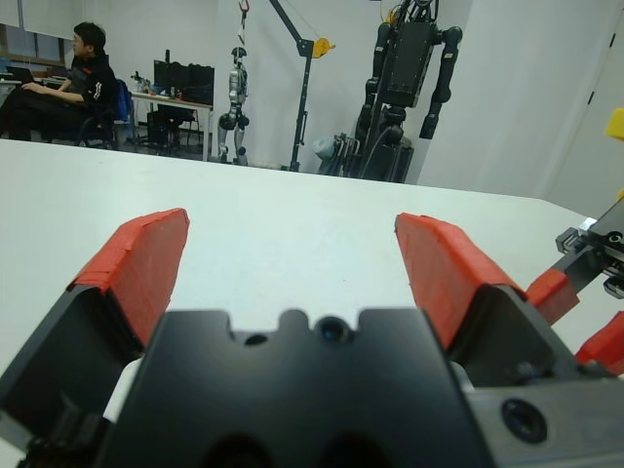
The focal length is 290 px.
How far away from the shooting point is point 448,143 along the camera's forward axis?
328.2 centimetres

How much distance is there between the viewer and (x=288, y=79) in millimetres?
3675

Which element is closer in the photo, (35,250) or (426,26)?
(35,250)

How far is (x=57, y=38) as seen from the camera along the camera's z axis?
342.5 centimetres

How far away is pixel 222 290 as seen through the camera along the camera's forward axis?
238 millimetres

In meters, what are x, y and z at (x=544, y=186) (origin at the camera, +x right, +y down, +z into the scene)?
(3.004, -0.717, 3.487)

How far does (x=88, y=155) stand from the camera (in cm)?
61.6

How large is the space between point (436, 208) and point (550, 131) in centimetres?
383.8

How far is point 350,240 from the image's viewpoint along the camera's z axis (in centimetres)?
38.0

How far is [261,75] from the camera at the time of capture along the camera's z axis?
3.649 meters

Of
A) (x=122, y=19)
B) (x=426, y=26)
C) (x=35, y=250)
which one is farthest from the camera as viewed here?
(x=122, y=19)

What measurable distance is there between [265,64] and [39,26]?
2.634m

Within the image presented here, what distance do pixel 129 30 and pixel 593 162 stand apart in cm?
556.9

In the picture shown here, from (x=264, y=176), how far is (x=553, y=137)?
4094mm

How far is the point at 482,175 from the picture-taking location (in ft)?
11.244

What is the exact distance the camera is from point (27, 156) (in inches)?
21.23

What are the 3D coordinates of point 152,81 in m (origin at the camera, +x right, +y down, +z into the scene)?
(-1.852, -2.151, 3.809)

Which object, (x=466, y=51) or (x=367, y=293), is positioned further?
(x=466, y=51)

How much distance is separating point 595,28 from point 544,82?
0.732 meters

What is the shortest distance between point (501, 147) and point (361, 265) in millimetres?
3912

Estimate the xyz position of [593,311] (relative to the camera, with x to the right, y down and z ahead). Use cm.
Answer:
(31.0, 6.8, 29.6)

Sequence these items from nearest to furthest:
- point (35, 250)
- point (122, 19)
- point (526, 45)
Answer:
point (35, 250)
point (526, 45)
point (122, 19)

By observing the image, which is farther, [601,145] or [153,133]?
[153,133]
